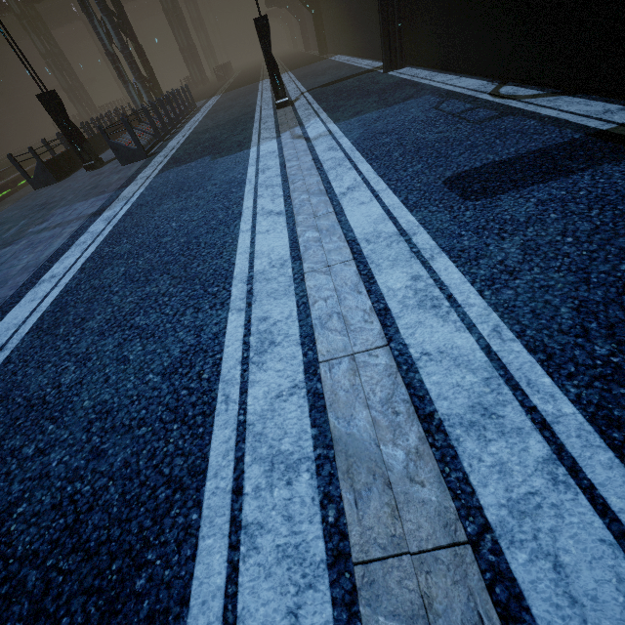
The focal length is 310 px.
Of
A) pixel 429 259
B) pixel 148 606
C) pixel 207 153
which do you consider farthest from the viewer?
pixel 207 153

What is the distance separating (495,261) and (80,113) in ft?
158

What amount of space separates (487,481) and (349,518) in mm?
749

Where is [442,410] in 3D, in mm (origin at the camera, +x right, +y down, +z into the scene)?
(821, 618, 1968)

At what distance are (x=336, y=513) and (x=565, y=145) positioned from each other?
5052mm

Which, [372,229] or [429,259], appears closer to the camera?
[429,259]

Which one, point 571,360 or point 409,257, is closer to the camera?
point 571,360

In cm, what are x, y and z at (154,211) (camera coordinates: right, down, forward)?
(-319, -204, 632)

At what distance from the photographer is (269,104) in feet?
43.2

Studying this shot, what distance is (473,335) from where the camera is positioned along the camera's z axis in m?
2.28

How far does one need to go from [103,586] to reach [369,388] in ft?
6.14

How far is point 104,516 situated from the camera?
1.99 m

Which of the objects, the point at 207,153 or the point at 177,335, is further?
the point at 207,153

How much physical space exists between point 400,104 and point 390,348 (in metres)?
7.67

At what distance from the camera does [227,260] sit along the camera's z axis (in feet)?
13.3

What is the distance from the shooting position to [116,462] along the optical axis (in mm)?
2252

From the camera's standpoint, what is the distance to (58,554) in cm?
189

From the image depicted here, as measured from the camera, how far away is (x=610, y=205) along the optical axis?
2947 mm

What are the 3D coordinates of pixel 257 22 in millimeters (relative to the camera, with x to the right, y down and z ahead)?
(-1728, -9070, 9789)

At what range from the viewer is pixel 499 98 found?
6.08m

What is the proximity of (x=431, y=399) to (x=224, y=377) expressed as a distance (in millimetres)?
1604

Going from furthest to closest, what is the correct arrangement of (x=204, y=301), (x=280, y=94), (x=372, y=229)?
(x=280, y=94) → (x=372, y=229) → (x=204, y=301)

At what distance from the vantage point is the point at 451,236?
3.21 meters
